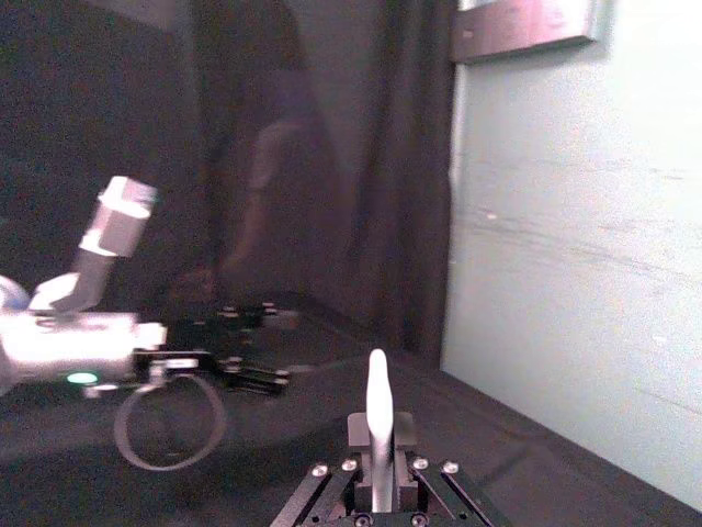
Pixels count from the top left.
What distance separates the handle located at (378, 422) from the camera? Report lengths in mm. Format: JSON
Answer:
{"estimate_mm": 146}
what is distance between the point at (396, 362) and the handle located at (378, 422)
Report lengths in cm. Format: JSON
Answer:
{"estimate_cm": 48.3}
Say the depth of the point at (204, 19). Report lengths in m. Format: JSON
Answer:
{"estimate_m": 0.704}
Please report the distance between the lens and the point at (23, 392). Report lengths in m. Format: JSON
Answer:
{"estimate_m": 0.515}
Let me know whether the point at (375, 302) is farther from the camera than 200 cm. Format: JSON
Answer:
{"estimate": false}
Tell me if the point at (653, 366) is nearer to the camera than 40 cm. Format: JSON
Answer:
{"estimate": false}
